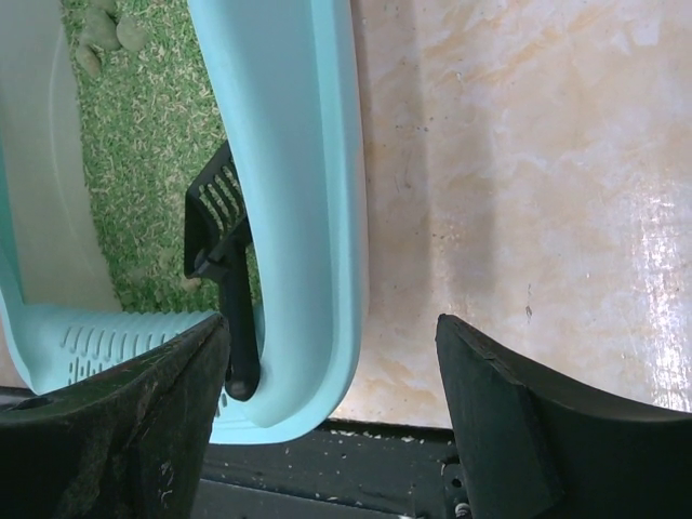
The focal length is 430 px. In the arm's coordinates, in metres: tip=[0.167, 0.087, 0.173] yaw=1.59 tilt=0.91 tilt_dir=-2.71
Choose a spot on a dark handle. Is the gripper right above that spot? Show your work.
Dark handle: pixel (234, 287)
Where the gripper would land: (444, 278)
Offset right in the image ≈ -0.107 m
Offset up in the image ≈ -0.003 m
Image right, in the arm's axes = (cos(yaw), sin(yaw)) = (cos(1.59), sin(1.59)) = (-0.019, 1.000)
Image up, in the arm's axes = (-sin(yaw), cos(yaw)) = (-1.000, -0.019)
Move = offset right × image right + offset up × image up = -0.107 × (-0.019, 1.000) + (-0.003) × (-1.000, -0.019) = (0.005, -0.107) m
Target = tip + move = (0.167, 0.087) + (0.005, -0.107) = (0.172, -0.020) m
Distance to move = √(0.005² + (-0.107)²) = 0.107 m
Lined up (within 0.02 m)? 0.107 ≥ 0.02, so no
